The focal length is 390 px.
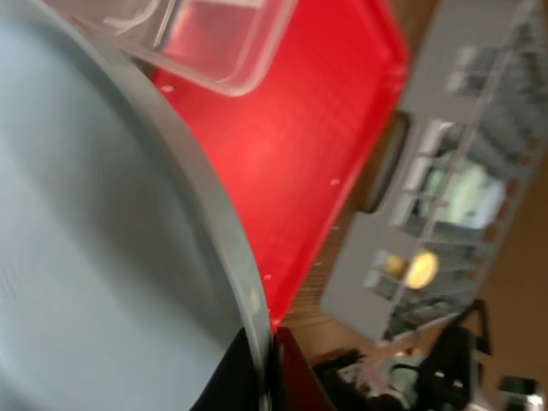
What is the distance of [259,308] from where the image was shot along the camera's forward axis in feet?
0.26

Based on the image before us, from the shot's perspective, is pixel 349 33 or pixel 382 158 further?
pixel 382 158

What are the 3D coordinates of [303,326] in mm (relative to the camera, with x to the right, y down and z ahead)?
(44, 180, 570)

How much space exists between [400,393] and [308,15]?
1.716 feet

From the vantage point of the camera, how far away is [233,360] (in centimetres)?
7.3

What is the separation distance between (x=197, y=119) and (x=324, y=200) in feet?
0.74

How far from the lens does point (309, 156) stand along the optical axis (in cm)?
43.4

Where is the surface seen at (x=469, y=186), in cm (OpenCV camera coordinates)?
(29.6, -2.9, 58.5)

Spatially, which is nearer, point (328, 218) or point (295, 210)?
point (295, 210)

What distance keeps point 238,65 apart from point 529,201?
39.47 inches

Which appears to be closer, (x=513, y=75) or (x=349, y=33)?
(x=349, y=33)

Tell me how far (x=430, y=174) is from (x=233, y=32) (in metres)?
0.37

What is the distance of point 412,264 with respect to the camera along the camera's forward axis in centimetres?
50.4

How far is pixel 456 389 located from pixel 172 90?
0.44 meters

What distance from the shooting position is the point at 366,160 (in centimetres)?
52.8

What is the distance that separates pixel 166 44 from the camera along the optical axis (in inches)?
10.15

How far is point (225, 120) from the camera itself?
13.06 inches

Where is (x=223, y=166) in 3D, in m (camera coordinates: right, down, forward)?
(-0.046, -0.035, 0.348)

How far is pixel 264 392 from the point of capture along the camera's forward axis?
0.246 ft

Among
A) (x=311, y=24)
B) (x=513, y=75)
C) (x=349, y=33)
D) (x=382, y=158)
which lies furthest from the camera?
(x=513, y=75)

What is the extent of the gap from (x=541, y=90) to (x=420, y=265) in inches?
18.50

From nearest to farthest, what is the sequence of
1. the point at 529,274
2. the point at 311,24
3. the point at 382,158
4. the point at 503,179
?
1. the point at 311,24
2. the point at 382,158
3. the point at 503,179
4. the point at 529,274

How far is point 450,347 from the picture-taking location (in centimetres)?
45.2
